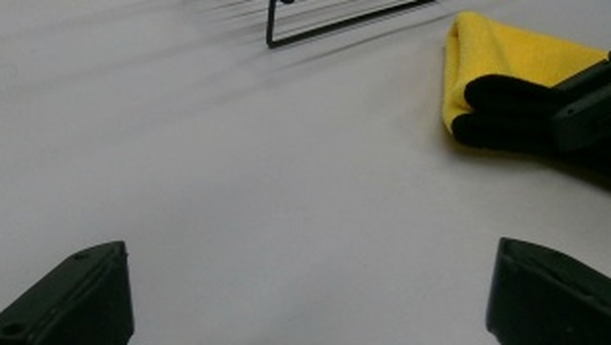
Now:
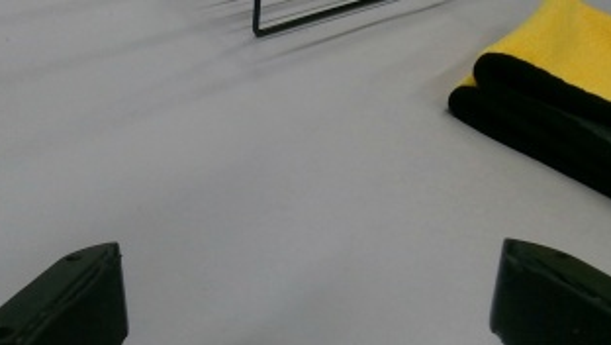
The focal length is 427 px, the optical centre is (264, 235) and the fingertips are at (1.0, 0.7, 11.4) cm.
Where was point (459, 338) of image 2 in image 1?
[457, 340]
